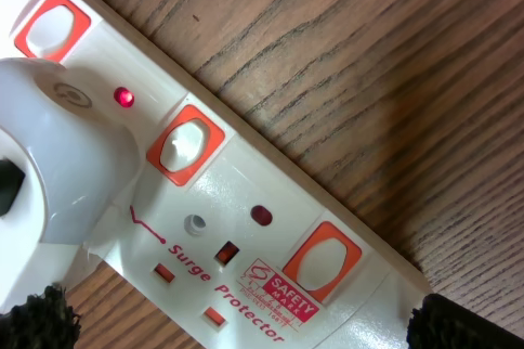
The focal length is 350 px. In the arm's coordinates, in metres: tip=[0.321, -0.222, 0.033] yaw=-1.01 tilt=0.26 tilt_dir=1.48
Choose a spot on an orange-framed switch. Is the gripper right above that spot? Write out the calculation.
Orange-framed switch: pixel (326, 257)
Spot straight below the gripper: (259, 282)
Offset right in the picture ≈ 0.020 m
Offset up in the picture ≈ 0.009 m
Picture right, in the arm's axes = (cos(yaw), sin(yaw)) = (cos(-1.01), sin(-1.01)) = (0.532, -0.847)
Picture up, in the arm's axes = (-sin(yaw), cos(yaw)) = (0.847, 0.532)
Move = offset right * picture right + offset up * picture up = 0.020 * (0.532, -0.847) + 0.009 * (0.847, 0.532) = (0.018, -0.012) m
Goal = tip + move = (0.321, -0.222) + (0.018, -0.012) = (0.339, -0.234) m
Distance to move = sqrt(0.018^2 + (-0.012)^2) = 0.022 m
Lined up (within 0.02 m)? 0.022 >= 0.02, so no
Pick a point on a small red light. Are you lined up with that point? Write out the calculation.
Small red light: pixel (125, 97)
Spot straight below the gripper: (259, 282)
Offset right in the picture ≈ -0.042 m
Offset up in the picture ≈ 0.055 m
Picture right, in the arm's axes = (cos(yaw), sin(yaw)) = (cos(-1.01), sin(-1.01)) = (0.532, -0.847)
Picture up, in the arm's axes = (-sin(yaw), cos(yaw)) = (0.847, 0.532)
Move = offset right * picture right + offset up * picture up = -0.042 * (0.532, -0.847) + 0.055 * (0.847, 0.532) = (0.024, 0.065) m
Goal = tip + move = (0.321, -0.222) + (0.024, 0.065) = (0.345, -0.157) m
Distance to move = sqrt(0.024^2 + 0.065^2) = 0.069 m
Lined up (within 0.02 m)? 0.069 >= 0.02, so no
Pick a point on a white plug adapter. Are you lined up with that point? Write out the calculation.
White plug adapter: pixel (26, 118)
Spot straight below the gripper: (259, 282)
Offset right in the picture ≈ -0.047 m
Offset up in the picture ≈ 0.051 m
Picture right, in the arm's axes = (cos(yaw), sin(yaw)) = (cos(-1.01), sin(-1.01)) = (0.532, -0.847)
Picture up, in the arm's axes = (-sin(yaw), cos(yaw)) = (0.847, 0.532)
Move = offset right * picture right + offset up * picture up = -0.047 * (0.532, -0.847) + 0.051 * (0.847, 0.532) = (0.018, 0.067) m
Goal = tip + move = (0.321, -0.222) + (0.018, 0.067) = (0.339, -0.155) m
Distance to move = sqrt(0.018^2 + 0.067^2) = 0.069 m
Lined up (within 0.02 m)? 0.069 >= 0.02, so no
